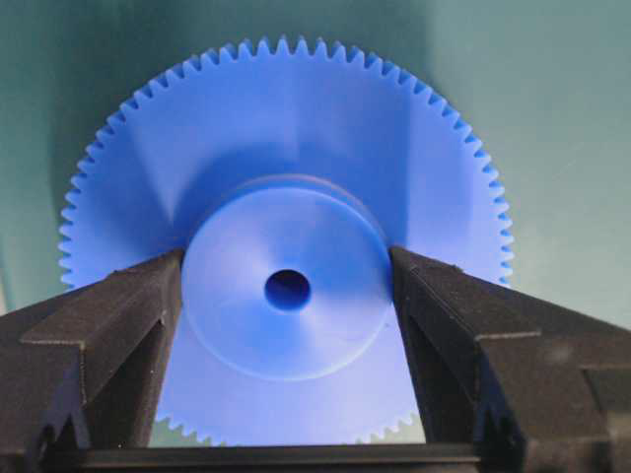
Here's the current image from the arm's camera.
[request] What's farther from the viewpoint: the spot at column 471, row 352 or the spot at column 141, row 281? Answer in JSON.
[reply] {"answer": "spot at column 141, row 281"}
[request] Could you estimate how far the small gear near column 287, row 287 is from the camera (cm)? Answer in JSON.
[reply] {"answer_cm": 17.2}
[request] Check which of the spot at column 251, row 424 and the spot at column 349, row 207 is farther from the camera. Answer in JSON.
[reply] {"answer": "spot at column 251, row 424"}
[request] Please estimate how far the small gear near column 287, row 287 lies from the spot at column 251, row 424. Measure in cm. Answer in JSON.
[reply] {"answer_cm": 4.6}
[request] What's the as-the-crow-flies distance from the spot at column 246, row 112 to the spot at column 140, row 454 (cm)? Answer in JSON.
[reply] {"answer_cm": 9.5}
